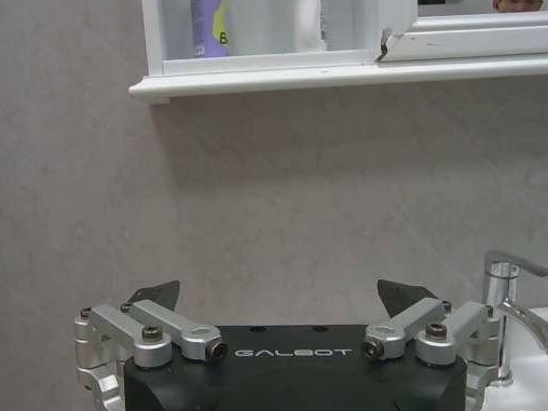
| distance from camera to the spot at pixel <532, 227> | 67.8 cm. |
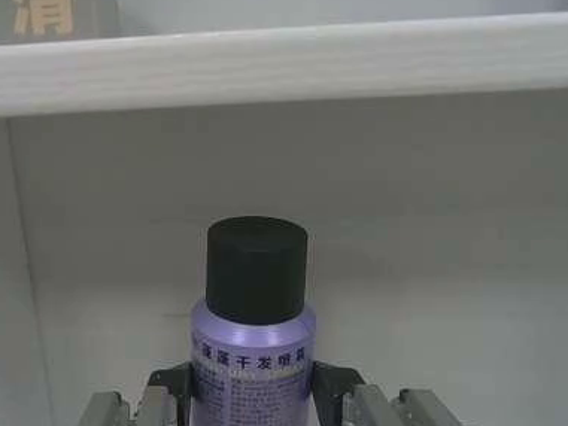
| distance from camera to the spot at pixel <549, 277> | 24.1 cm. |
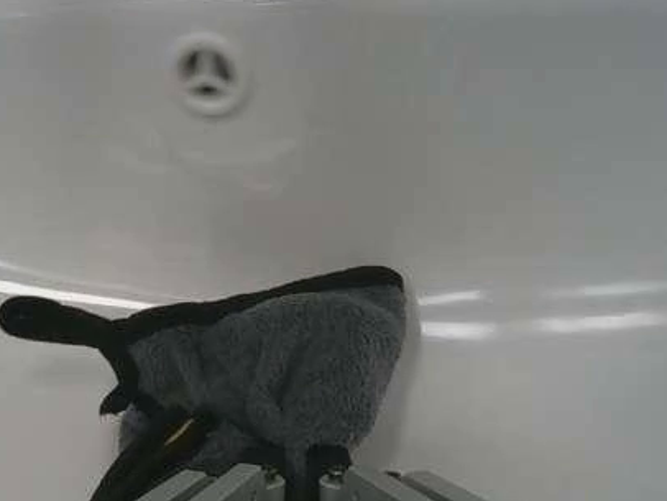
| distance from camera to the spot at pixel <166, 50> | 22.8 cm. |
